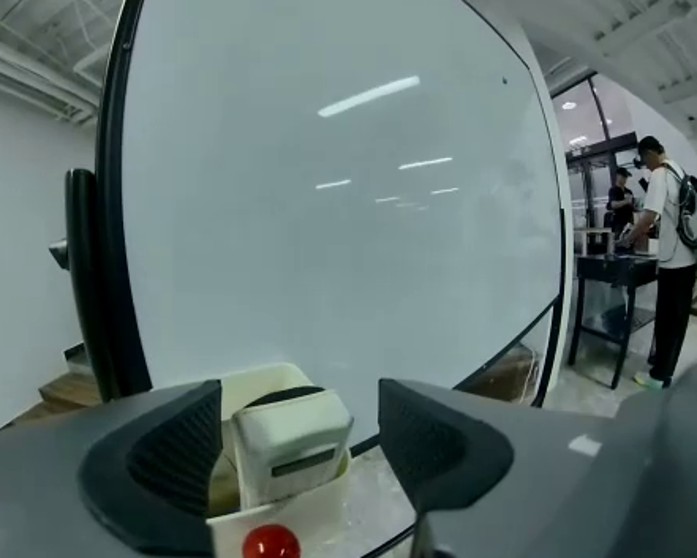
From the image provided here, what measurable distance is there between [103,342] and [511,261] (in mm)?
626

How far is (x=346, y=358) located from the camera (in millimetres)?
248

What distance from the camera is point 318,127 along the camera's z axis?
200 millimetres

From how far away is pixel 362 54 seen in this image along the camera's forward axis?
22.1 centimetres

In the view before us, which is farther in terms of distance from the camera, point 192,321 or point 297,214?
point 297,214

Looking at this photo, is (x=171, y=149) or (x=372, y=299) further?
(x=372, y=299)

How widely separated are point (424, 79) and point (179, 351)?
0.444 metres

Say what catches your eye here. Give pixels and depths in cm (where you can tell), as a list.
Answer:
- cream holder [326,500]
- red knob [271,552]
- whiteboard [332,168]: 21.3 cm
- eraser [290,438]

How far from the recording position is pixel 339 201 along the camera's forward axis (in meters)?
0.221

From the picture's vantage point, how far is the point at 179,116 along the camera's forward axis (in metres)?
0.132

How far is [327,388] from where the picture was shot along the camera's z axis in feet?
0.786

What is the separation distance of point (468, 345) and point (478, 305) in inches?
2.66

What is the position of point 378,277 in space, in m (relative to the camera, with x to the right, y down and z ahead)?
(0.032, -0.002, 0.258)

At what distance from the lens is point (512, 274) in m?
0.477

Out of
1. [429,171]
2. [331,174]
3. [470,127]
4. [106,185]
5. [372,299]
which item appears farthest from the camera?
[470,127]

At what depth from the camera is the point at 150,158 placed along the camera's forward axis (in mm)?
126

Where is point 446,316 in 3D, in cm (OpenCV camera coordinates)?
(14.2, 5.4, 34.1)

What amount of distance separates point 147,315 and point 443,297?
34.0cm
